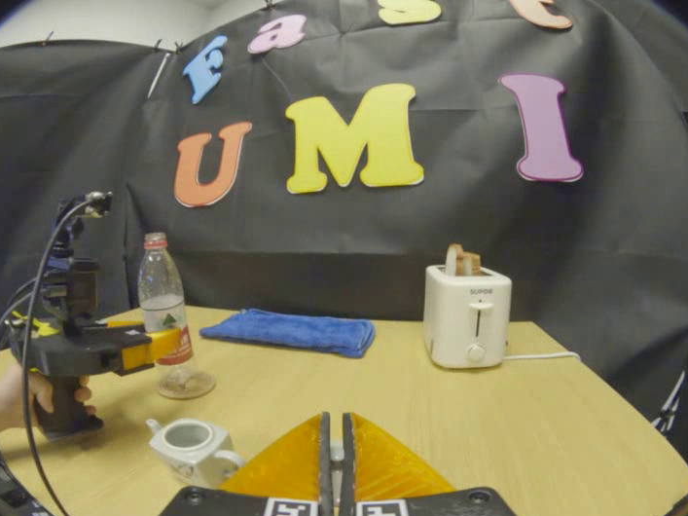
Check if the coaster at pixel (187,385) is closer to camera than the folded blue cloth at pixel (290,332).
a) Yes b) No
a

Does the white teapot at pixel (193,448) lie beyond 8 centimeters of the camera?
a) No b) Yes
b

depth check: the wooden table at pixel (494,428) beyond the surface at (375,224)?
a) No b) Yes
a

How far into the scene is the bottle at pixel (161,302), counting from the camera?
a) 57.5 centimeters b) 107.3 centimeters c) 200.6 centimeters d) 30.7 centimeters
d

I'd like the distance from the camera to the surface at (289,287).
a) 53.3 centimeters b) 80.3 centimeters
b

Between the surface at (167,174) and the white toaster at pixel (466,316), which is at greater depth?
a) the surface at (167,174) b) the white toaster at pixel (466,316)
a

Guess how far the surface at (238,285) is from the lens.
a) 58.6 centimeters b) 85.4 centimeters
b

The surface at (320,143): more than 30 centimeters from the lens or not?
a) No b) Yes
b

